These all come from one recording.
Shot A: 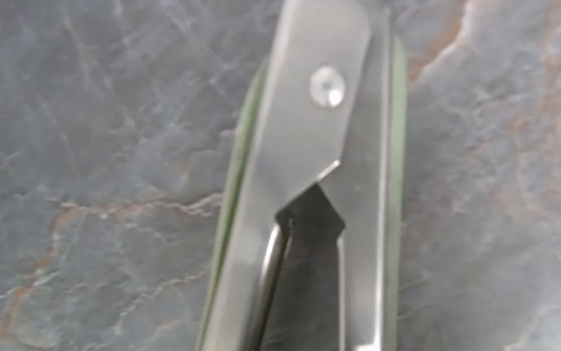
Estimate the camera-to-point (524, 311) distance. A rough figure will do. It's 8cm away.
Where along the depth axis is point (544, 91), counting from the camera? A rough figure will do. The camera is 7cm from point (544, 91).
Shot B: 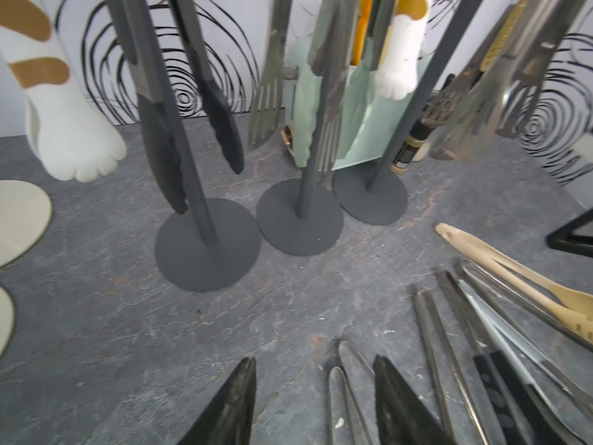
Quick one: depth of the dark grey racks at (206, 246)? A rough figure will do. The dark grey racks at (206, 246) sits about 36cm away.
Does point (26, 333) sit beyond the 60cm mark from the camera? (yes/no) No.
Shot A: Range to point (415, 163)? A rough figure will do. Around 8cm.
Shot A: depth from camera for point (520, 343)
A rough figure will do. Somewhere near 8cm.
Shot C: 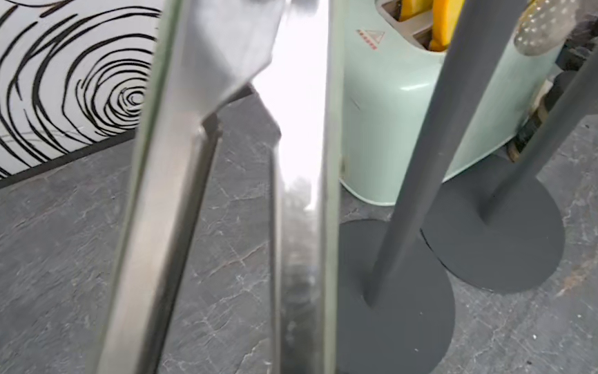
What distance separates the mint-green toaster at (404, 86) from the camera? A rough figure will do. It's 34cm away.
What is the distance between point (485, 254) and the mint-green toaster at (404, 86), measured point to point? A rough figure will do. approx 20cm
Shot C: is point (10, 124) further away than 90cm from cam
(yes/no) No.
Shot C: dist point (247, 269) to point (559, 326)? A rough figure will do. Close to 28cm.
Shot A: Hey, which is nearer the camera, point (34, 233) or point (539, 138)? The nearer one is point (539, 138).
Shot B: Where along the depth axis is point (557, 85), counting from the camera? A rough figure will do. Roughly 53cm.
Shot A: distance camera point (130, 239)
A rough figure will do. Somewhere near 10cm.
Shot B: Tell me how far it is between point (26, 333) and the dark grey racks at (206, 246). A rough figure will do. 20cm
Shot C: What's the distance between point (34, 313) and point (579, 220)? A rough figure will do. Around 52cm, point to point.
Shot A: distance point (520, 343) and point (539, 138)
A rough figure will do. Straight line: 4cm.
